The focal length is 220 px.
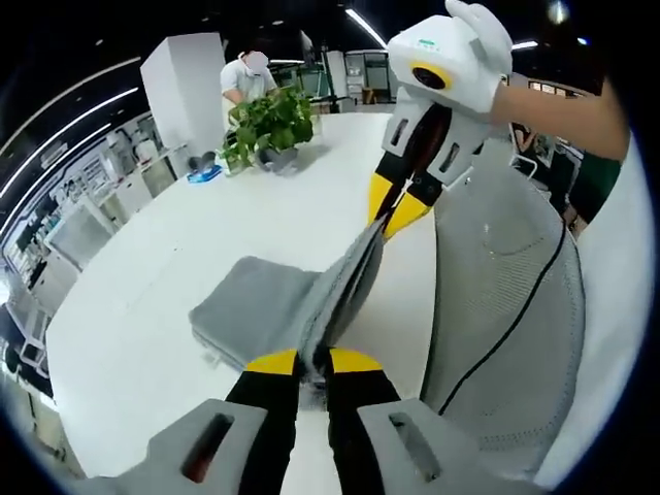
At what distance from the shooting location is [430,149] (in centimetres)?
15.7

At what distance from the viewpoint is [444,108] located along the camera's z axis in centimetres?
12.8

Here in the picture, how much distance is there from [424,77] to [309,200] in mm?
456

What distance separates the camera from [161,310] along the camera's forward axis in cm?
34.6

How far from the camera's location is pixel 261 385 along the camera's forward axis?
0.235 feet

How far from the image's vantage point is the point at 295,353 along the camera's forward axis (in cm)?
10.3

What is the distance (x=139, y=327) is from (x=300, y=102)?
2.842 ft

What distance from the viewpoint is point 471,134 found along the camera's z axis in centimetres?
11.4

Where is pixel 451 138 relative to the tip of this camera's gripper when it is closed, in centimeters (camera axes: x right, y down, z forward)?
(10.0, -13.5, 0.2)

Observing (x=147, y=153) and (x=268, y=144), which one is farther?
(x=147, y=153)

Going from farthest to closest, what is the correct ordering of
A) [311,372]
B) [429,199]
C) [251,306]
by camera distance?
1. [251,306]
2. [429,199]
3. [311,372]

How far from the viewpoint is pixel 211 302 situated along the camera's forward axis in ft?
1.13

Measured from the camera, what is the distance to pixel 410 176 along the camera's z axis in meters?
0.18

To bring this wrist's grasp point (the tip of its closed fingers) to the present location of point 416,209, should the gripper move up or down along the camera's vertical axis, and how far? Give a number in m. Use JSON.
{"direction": "up", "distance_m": 0.083}

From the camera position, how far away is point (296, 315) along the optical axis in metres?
0.31

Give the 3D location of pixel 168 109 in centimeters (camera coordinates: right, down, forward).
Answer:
(-235.9, -218.7, 223.0)

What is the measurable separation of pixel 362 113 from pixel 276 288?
1.67 m

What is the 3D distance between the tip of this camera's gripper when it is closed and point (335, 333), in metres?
0.01

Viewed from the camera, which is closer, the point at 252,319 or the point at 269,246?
the point at 252,319

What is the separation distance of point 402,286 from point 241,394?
0.997ft

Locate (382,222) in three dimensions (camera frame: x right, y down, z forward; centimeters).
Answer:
(5.2, -2.4, 18.1)

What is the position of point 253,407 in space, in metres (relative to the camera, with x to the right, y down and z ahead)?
(-0.022, 0.051, 0.055)

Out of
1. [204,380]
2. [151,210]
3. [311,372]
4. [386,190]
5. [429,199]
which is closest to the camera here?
[311,372]

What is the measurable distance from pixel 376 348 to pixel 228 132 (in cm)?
89.8

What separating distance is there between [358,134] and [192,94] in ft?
9.30

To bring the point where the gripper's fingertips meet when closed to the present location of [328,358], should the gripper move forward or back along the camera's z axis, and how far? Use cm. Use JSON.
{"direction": "back", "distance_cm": 2.3}

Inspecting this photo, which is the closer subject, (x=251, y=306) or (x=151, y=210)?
(x=251, y=306)
